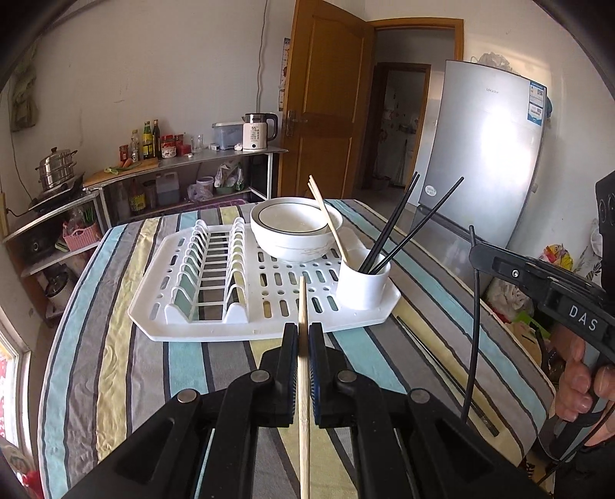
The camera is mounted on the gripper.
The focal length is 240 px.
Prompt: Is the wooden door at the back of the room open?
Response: Yes, it is open.

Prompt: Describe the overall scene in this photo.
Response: A kitchen or dining area has a table covered in a striped cloth, with a white rack, bowls and a container of sticks on it. Black gripper jaws in the foreground hold a light-coloured stick, and a person's hand holds another device at the right. Counters with bottles and kitchenware stand along the back wall.

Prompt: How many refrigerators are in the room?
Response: There is one refrigerator.

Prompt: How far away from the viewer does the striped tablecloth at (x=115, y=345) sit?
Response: 22.7 cm

